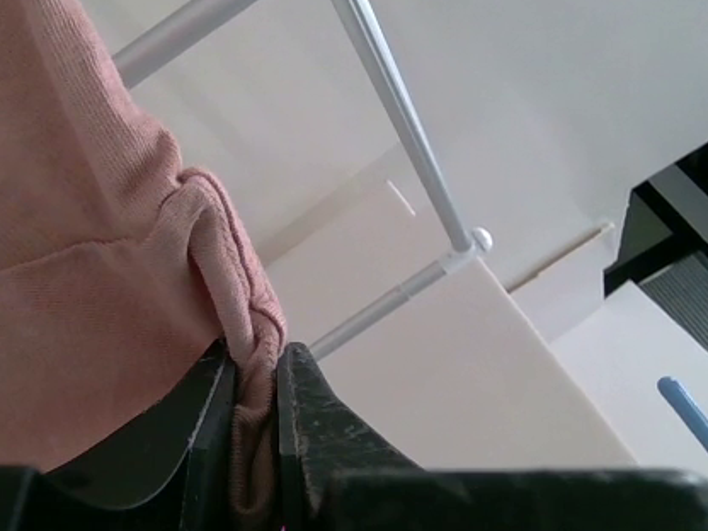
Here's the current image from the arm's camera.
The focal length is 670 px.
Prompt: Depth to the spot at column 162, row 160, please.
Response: 13 cm

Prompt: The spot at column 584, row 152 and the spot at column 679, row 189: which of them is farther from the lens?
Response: The spot at column 679, row 189

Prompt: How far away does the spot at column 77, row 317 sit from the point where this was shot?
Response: 15 cm

